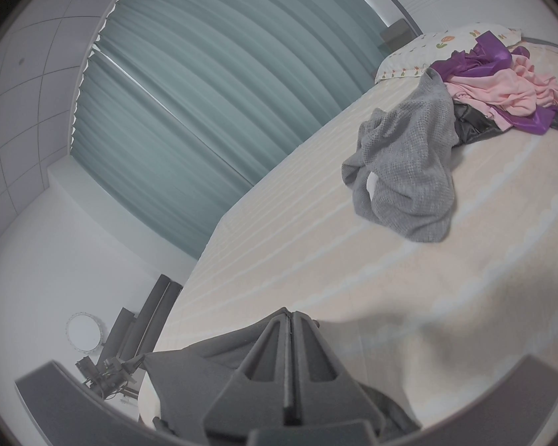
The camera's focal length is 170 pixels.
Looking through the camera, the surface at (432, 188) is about 12.2 centimetres away.
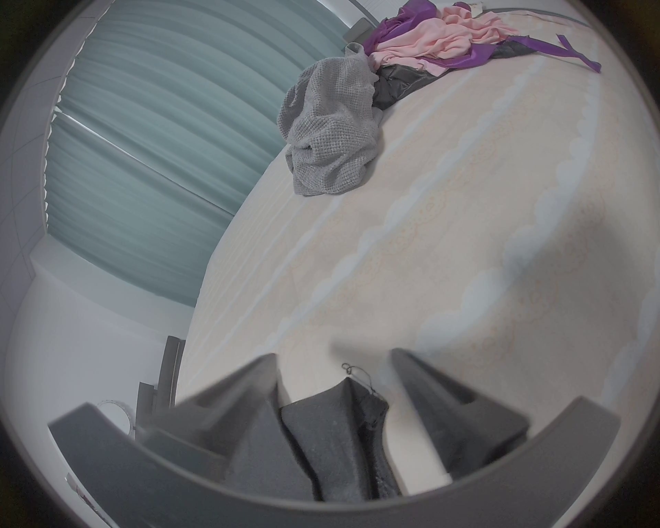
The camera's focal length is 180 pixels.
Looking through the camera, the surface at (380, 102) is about 19.6 centimetres away.
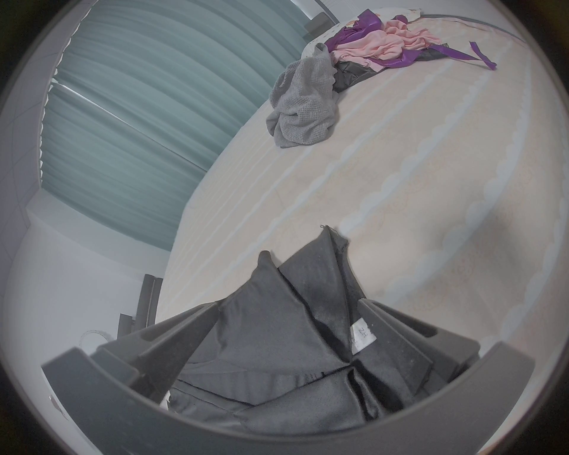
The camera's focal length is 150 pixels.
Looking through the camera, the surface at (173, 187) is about 146.6 centimetres away.
